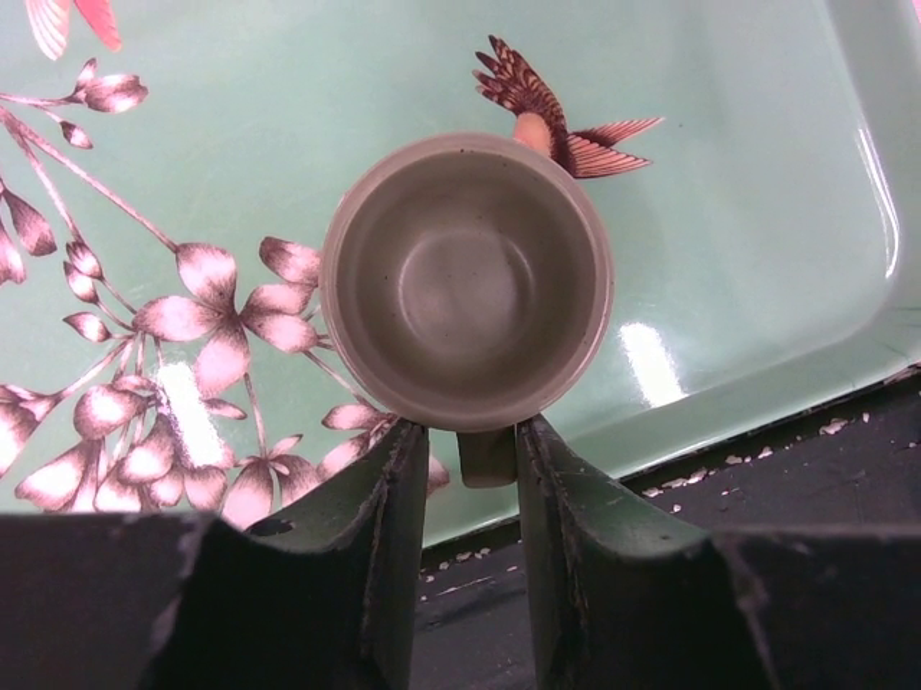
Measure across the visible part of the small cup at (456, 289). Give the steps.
Actual size: about 6.3 cm
Endpoints: (347, 367), (586, 197)
Size in the image = sqrt((586 - 347)^2 + (367 - 197)^2) = 293 px
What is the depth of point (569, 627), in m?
0.060
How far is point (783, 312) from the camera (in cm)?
18.1
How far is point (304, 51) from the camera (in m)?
0.176
